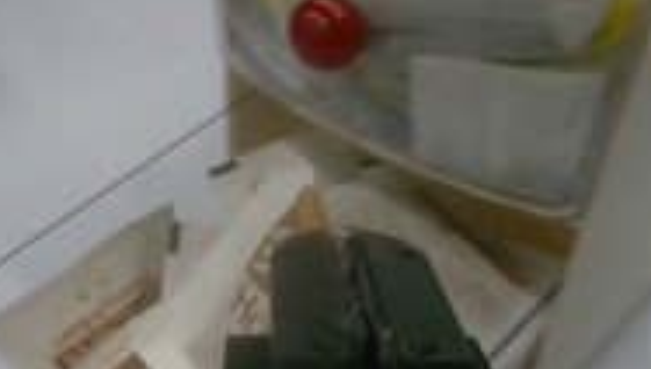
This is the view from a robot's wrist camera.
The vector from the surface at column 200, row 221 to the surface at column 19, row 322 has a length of 6.3cm.
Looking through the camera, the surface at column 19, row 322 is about 21.3cm away.
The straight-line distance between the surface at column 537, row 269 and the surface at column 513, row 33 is 7.9cm.
